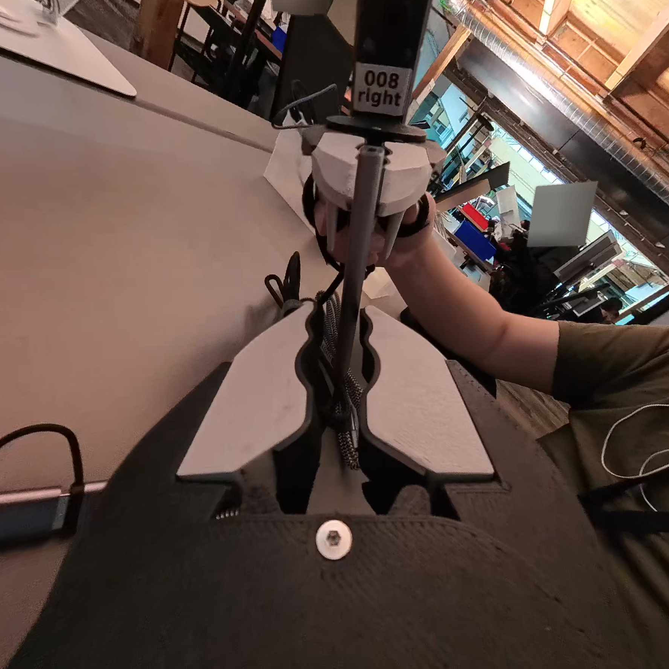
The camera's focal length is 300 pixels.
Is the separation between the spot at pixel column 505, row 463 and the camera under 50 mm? no
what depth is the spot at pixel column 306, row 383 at 87 mm
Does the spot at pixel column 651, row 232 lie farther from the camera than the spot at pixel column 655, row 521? yes
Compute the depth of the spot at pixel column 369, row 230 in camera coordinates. 116 mm
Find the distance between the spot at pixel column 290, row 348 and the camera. 100 mm
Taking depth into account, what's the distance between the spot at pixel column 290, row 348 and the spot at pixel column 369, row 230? 55 mm
